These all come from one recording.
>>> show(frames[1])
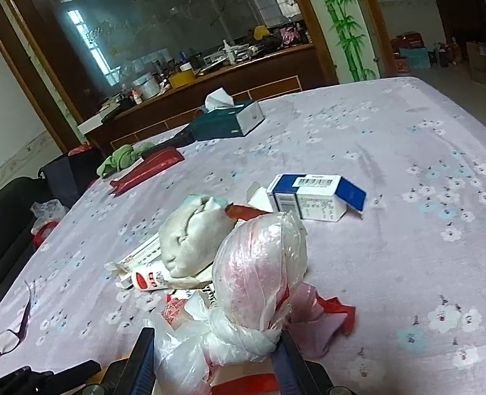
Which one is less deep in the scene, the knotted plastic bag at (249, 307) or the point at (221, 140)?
That would be the knotted plastic bag at (249, 307).
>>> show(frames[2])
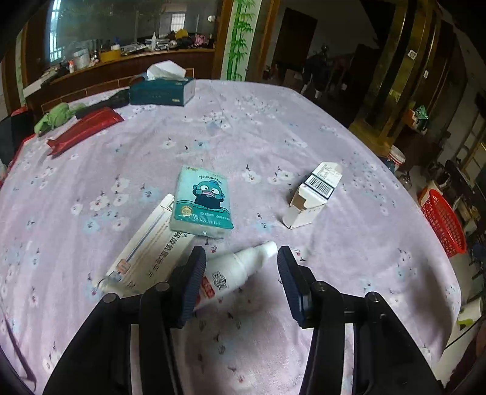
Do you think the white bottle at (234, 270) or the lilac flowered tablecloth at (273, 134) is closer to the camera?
The white bottle is nearer the lens.
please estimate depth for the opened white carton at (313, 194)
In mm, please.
Its depth is about 187 mm.
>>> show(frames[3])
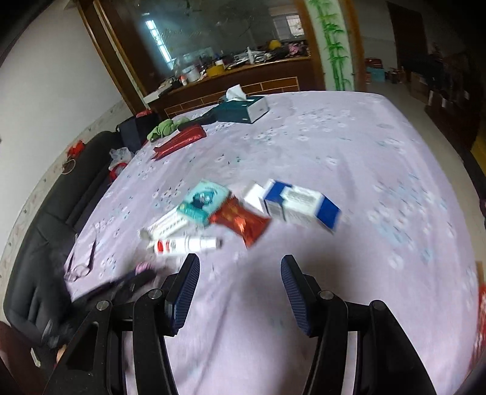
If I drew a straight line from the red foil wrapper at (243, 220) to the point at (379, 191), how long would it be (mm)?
It's about 205 mm.
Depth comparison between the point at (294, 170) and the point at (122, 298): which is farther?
The point at (294, 170) is the farther one.
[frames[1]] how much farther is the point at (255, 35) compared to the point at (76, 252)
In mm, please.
My estimate is 637 mm.
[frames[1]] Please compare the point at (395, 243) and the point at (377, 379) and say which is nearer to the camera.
It looks like the point at (377, 379) is nearer.
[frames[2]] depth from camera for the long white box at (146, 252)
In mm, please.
Roughly 139 mm.
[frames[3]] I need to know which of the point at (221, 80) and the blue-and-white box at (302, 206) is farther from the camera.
That would be the point at (221, 80).
